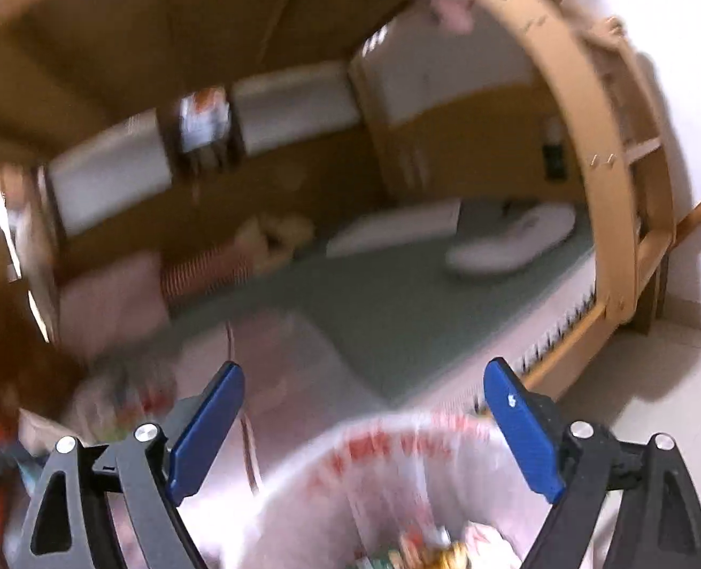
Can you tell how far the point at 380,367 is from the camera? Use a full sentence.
The point at 380,367 lies at roughly 49.5 centimetres from the camera.

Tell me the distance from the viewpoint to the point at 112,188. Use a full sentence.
The depth of the point at 112,188 is 131.8 centimetres.

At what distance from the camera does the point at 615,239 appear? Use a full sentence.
From the lens, the point at 615,239 is about 39.7 centimetres away.

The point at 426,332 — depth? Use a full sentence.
The point at 426,332 lies at roughly 54.7 centimetres from the camera.

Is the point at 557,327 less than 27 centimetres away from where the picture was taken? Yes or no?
no

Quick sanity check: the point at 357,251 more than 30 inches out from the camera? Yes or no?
yes

